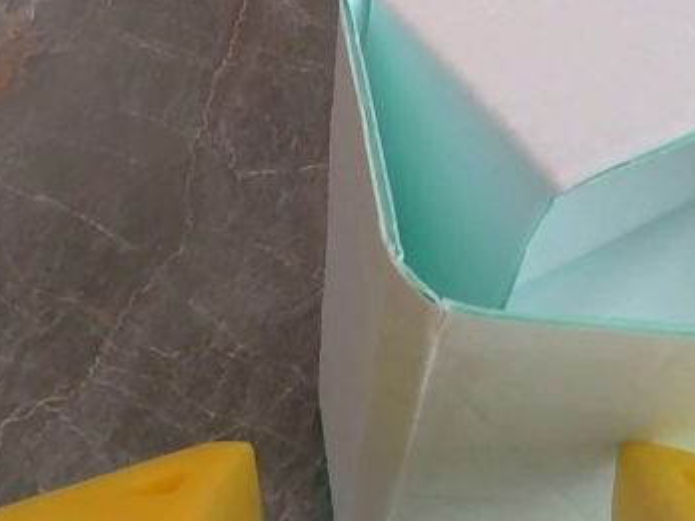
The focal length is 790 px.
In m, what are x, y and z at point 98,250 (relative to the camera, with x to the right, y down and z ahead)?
(-0.051, -0.002, 0.168)

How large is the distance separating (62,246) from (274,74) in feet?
0.216

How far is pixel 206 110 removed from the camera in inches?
7.34

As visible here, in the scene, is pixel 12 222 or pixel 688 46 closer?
pixel 688 46

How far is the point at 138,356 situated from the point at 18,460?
27 mm

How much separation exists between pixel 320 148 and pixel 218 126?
0.082 ft

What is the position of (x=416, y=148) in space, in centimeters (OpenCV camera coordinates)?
(0.8, -1.4, 9.5)

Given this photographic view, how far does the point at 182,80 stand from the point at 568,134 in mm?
128

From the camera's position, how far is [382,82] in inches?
3.82

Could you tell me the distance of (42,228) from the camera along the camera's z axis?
0.544ft

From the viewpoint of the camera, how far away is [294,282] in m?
0.179

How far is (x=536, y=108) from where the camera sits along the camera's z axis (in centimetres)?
8.1

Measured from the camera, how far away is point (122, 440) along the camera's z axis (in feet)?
0.516

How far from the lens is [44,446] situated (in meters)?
0.153

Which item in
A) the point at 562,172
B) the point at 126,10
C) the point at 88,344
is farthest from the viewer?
the point at 126,10

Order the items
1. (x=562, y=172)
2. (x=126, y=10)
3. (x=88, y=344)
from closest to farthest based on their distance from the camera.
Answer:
(x=562, y=172) → (x=88, y=344) → (x=126, y=10)

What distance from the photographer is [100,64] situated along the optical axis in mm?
182

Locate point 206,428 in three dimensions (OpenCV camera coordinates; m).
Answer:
(-0.027, 0.033, 0.163)

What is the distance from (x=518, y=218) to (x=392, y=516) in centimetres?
4.9

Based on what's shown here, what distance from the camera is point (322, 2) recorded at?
0.682 feet

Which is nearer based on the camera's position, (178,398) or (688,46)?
(688,46)

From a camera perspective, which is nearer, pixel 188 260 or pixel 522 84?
pixel 522 84

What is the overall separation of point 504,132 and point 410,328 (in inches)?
0.88
